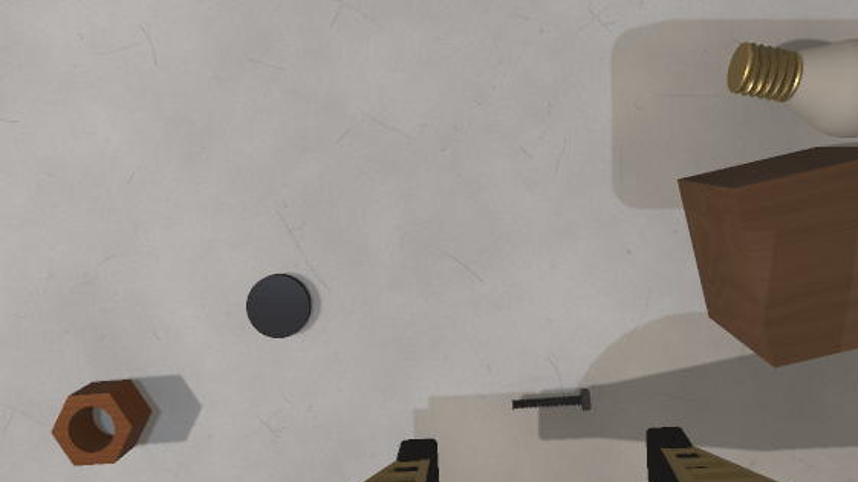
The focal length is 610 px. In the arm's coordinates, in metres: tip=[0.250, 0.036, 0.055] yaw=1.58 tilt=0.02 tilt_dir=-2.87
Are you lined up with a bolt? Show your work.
Bolt: at (557, 401)
Going straight down, the gripper lands at: (535, 418)
Gap right in the picture ~ 0.006 m
Gap up in the picture ~ 0.007 m
Picture right, in the arm's axes = (cos(yaw), sin(yaw)) = (cos(1.58), sin(1.58)) = (-0.009, 1.000)
Picture up, in the arm's axes = (-sin(yaw), cos(yaw)) = (-1.000, -0.009)
Move = gap right * picture right + gap up * picture up = 0.006 * (-0.009, 1.000) + 0.007 * (-1.000, -0.009) = (-0.007, 0.006) m
Goal = tip + move = (0.250, 0.036) + (-0.007, 0.006) = (0.243, 0.042) m
Length of the move = sqrt((-0.007)**2 + 0.006**2) = 0.009 m
Lined up (within 0.02 m)? 0.009 < 0.02, so yes
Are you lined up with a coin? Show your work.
Coin: at (279, 305)
Going straight down, the gripper lands at: (535, 418)
Gap right in the picture ~ -0.072 m
Gap up in the picture ~ 0.038 m
Picture right, in the arm's axes = (cos(yaw), sin(yaw)) = (cos(1.58), sin(1.58)) = (-0.009, 1.000)
Picture up, in the arm's axes = (-sin(yaw), cos(yaw)) = (-1.000, -0.009)
Move = gap right * picture right + gap up * picture up = -0.072 * (-0.009, 1.000) + 0.038 * (-1.000, -0.009) = (-0.037, -0.072) m
Goal = tip + move = (0.250, 0.036) + (-0.037, -0.072) = (0.213, -0.036) m
Length of the move = sqrt((-0.037)**2 + (-0.072)**2) = 0.081 m
Lined up (within 0.02 m)? 0.081 >= 0.02, so no
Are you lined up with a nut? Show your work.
Nut: at (84, 429)
Going straight down, the gripper lands at: (535, 418)
Gap right in the picture ~ -0.127 m
Gap up in the picture ~ 0.005 m
Picture right, in the arm's axes = (cos(yaw), sin(yaw)) = (cos(1.58), sin(1.58)) = (-0.009, 1.000)
Picture up, in the arm's axes = (-sin(yaw), cos(yaw)) = (-1.000, -0.009)
Move = gap right * picture right + gap up * picture up = -0.127 * (-0.009, 1.000) + 0.005 * (-1.000, -0.009) = (-0.004, -0.127) m
Goal = tip + move = (0.250, 0.036) + (-0.004, -0.127) = (0.246, -0.091) m
Length of the move = sqrt((-0.004)**2 + (-0.127)**2) = 0.127 m
Lined up (within 0.02 m)? 0.127 >= 0.02, so no
